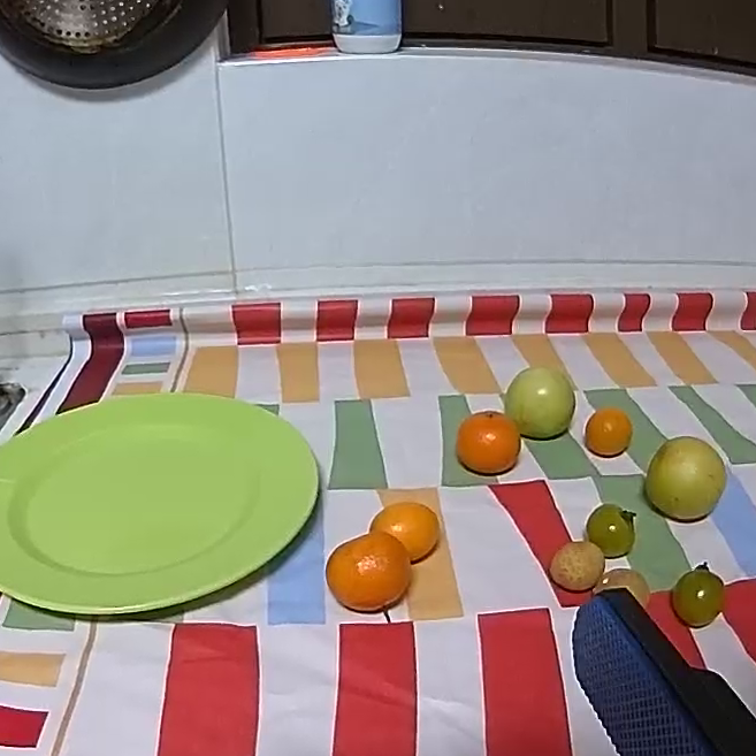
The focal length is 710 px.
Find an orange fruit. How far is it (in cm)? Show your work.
Pixel: (369, 573)
Endpoints: (331, 589), (409, 555)
Apparent size = √((409 - 331)² + (589 - 555)²) = 85 px
Real size ≈ 4.1 cm
Distance = focal length · real size / apparent size = 710 · 4.1 / 85 = 34.2 cm
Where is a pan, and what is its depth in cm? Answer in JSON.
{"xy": [101, 1], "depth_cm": 47.3}
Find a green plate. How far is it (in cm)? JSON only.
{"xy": [139, 501], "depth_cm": 42.3}
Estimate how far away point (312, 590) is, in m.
0.352
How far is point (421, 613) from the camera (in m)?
0.331
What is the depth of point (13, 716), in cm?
28.3
